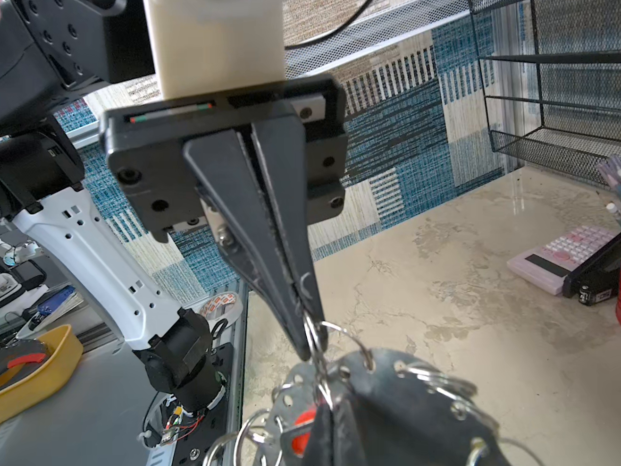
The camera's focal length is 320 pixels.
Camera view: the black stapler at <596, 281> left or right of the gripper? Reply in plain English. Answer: For the black stapler at <596, 281>, it's right.
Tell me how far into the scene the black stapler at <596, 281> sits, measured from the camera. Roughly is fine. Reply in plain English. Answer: Around 0.40 meters.
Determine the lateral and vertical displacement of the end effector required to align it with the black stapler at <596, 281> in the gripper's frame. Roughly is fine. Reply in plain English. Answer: It's 0.33 meters to the right and 0.14 meters down in the gripper's frame.
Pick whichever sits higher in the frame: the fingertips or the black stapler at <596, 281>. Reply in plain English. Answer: In the frame, the black stapler at <596, 281> appears higher than the fingertips.
